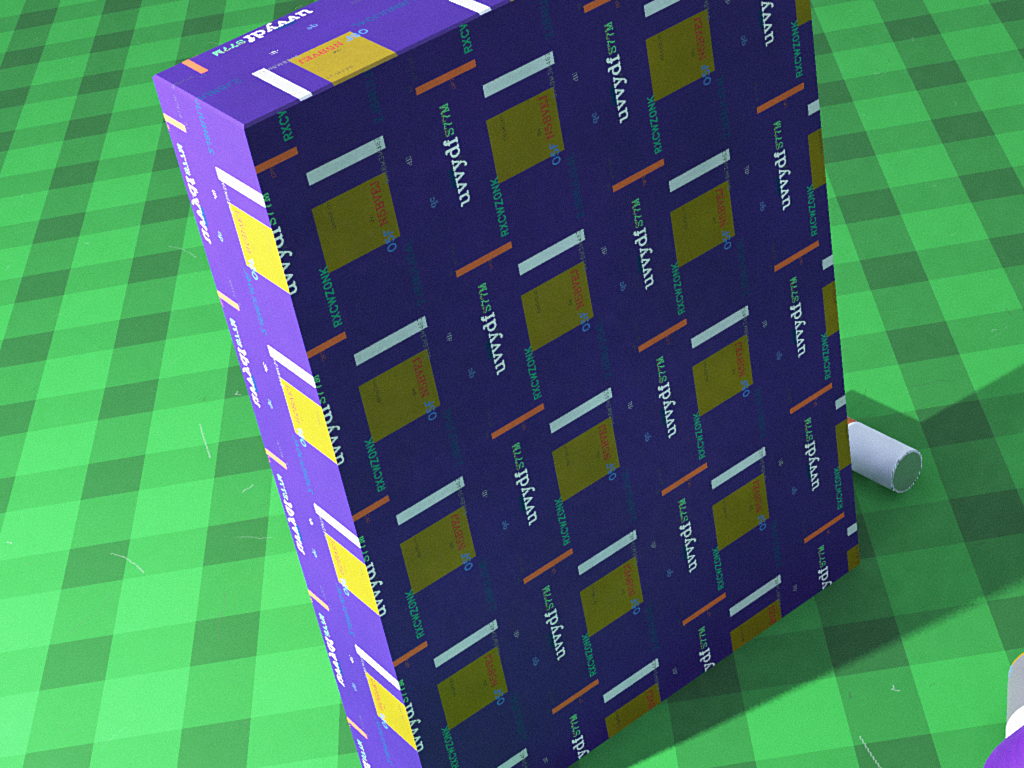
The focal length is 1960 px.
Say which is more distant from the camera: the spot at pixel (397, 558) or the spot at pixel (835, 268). The spot at pixel (835, 268)
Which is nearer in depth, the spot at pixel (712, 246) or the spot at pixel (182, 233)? The spot at pixel (712, 246)
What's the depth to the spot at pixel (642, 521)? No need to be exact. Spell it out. Six hundred fifty-two millimetres
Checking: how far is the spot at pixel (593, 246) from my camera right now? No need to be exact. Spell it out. Five hundred ninety millimetres
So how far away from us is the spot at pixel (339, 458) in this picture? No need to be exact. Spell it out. Five hundred sixty-two millimetres
